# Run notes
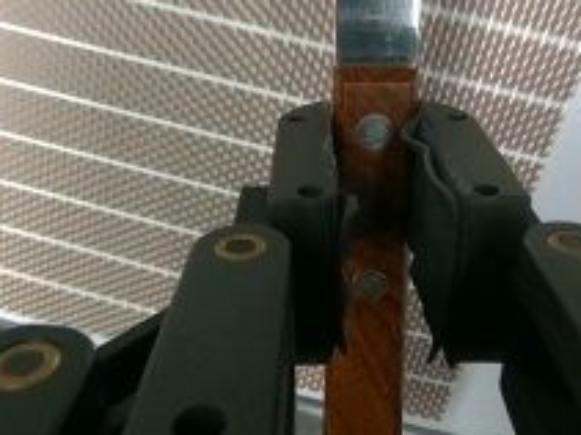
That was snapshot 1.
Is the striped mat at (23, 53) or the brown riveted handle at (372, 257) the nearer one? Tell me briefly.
Closer: the brown riveted handle
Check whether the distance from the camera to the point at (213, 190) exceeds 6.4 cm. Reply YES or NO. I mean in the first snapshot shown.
YES
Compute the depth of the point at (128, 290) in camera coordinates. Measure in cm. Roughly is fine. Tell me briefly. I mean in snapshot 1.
17 cm, roughly.
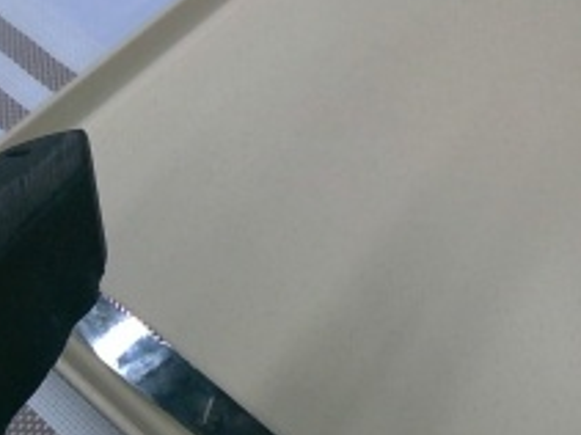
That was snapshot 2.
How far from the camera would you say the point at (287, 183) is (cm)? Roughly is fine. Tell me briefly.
22 cm.
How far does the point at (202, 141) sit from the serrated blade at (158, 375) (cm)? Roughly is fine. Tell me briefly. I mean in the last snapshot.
Estimated: 8 cm.
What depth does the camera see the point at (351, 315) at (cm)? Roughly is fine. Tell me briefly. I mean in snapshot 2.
Estimated at 20 cm.
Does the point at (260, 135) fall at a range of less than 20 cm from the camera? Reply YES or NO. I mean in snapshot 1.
YES
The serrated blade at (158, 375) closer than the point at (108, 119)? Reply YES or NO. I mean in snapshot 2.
YES
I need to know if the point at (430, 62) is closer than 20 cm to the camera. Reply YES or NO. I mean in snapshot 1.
YES
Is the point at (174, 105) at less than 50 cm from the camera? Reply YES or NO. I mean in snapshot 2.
YES
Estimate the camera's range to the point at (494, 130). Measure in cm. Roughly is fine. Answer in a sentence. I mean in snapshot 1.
I'd say 13 cm.
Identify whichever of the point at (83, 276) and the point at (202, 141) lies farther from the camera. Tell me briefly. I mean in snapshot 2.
the point at (202, 141)
